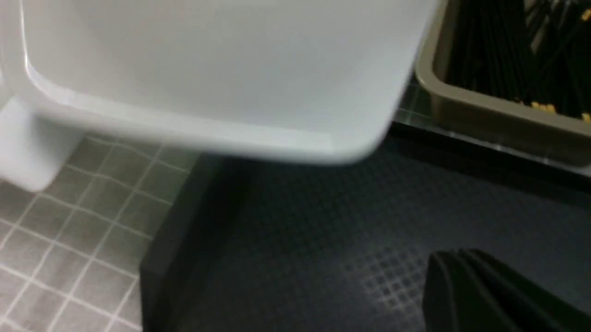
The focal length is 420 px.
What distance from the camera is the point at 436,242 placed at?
1.294 feet

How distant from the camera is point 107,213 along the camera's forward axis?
423mm

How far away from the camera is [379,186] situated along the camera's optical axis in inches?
16.59

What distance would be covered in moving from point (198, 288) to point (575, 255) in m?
0.348

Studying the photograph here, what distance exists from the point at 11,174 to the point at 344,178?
0.321 m

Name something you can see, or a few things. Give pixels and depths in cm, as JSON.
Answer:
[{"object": "bare tray floor", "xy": [323, 230], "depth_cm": 40.3}]

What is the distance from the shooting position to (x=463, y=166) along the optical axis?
0.430m

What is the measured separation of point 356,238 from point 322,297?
6.4 centimetres

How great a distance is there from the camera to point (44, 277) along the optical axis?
397mm

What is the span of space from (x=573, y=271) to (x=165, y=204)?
0.390 meters

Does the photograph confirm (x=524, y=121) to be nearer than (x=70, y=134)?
Yes

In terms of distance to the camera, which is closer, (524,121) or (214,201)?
(524,121)

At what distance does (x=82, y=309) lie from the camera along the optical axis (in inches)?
15.07

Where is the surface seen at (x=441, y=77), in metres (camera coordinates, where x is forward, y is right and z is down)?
(0.430, 0.141, -0.098)

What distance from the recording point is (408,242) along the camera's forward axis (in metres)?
0.395

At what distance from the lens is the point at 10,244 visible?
0.412m

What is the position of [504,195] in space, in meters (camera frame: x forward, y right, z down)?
(0.414, 0.197, 0.022)
